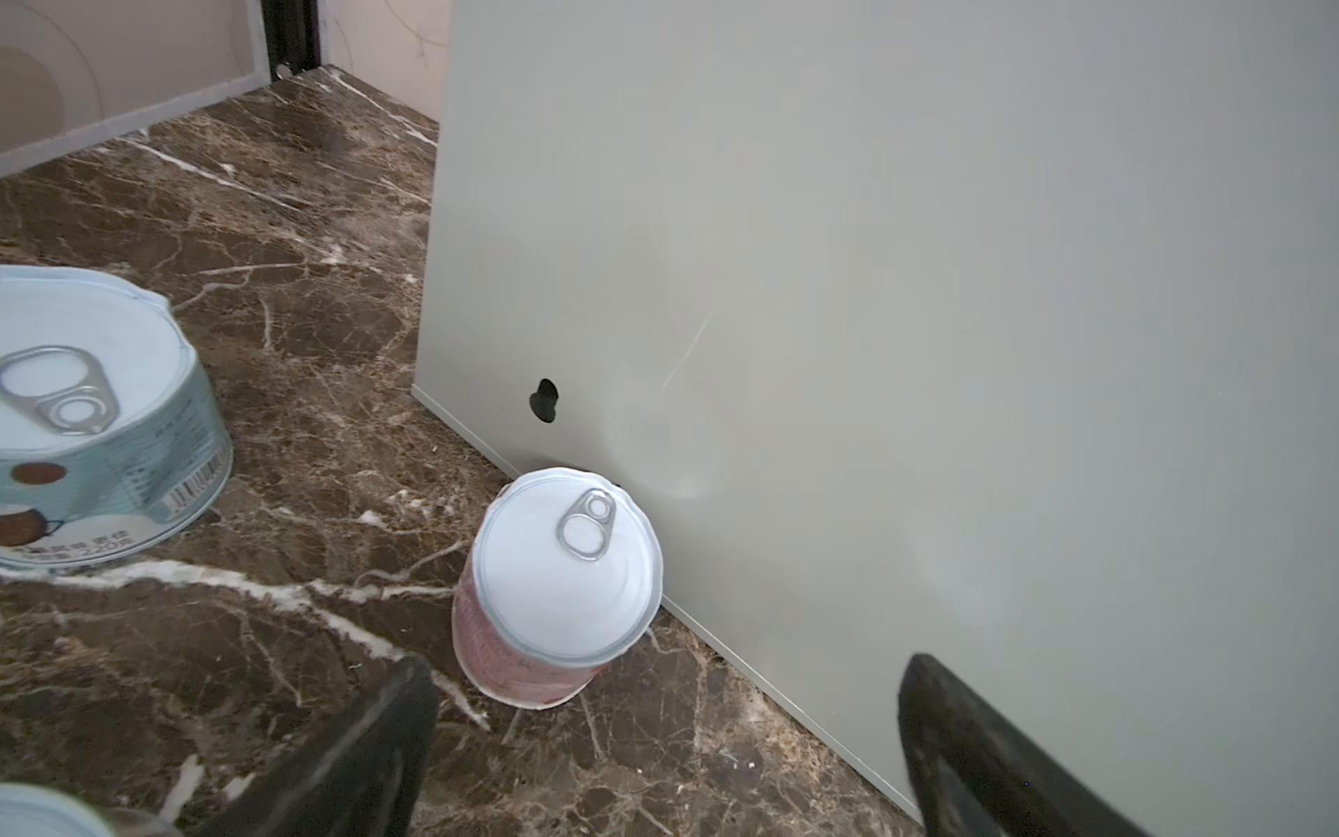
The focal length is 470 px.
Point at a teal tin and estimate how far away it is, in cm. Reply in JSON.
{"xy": [114, 437], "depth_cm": 14.0}
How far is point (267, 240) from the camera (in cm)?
27.7
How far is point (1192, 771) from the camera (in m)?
0.157
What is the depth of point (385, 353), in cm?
26.7
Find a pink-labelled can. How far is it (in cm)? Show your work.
Pixel: (555, 605)
Edge pixels: (469, 557), (647, 626)
Size in pixels = √((647 - 469)² + (626 - 557)²) = 191 px
True size ≈ 6.9 cm
Depth = focal length · true size / size in pixels = 470 · 6.9 / 191 = 17.0 cm
